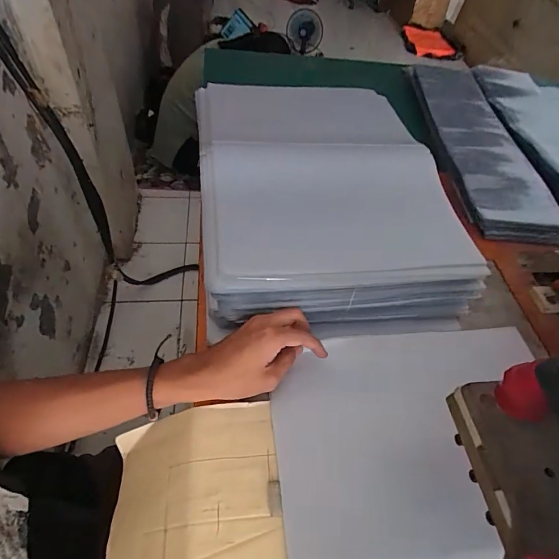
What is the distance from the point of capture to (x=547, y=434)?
27.3cm

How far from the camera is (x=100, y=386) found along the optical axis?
0.358 m

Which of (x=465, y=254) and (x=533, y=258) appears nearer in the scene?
(x=465, y=254)

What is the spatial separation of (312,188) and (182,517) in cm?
40.3

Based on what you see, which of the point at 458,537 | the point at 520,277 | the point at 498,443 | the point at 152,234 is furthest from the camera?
the point at 152,234

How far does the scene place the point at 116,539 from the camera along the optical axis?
358 millimetres

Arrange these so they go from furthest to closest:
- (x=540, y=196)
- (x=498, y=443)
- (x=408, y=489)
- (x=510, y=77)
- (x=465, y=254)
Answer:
(x=510, y=77) > (x=540, y=196) > (x=465, y=254) > (x=408, y=489) > (x=498, y=443)

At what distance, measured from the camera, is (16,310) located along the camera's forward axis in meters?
0.813

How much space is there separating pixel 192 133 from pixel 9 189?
0.995m

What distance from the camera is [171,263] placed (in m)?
1.482

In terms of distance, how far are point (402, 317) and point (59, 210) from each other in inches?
38.34

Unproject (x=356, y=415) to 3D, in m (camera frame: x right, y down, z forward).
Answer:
(0.082, 0.145, 0.393)

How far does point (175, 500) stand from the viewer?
0.340 m

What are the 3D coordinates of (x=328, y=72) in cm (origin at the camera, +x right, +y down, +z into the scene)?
(12.7, -53.8, 96.0)

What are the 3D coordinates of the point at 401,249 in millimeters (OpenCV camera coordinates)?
(151, -37, 458)

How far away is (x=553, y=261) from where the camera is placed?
55.0 centimetres

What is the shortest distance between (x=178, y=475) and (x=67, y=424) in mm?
118

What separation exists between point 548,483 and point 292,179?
1.353ft

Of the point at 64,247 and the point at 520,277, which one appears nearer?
the point at 520,277

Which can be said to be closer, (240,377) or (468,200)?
(240,377)

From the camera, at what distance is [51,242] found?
0.985 m

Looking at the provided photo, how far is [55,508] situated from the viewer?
1.315ft

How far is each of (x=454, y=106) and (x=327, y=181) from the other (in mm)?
496
